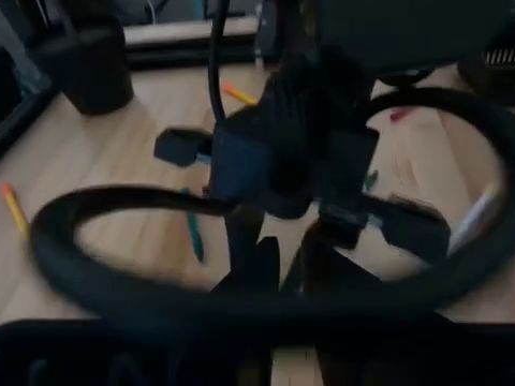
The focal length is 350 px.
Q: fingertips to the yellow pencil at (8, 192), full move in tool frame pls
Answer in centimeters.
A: left by 28.8, then down by 6.8, then forward by 25.4
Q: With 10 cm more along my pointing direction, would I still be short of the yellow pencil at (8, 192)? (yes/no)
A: yes
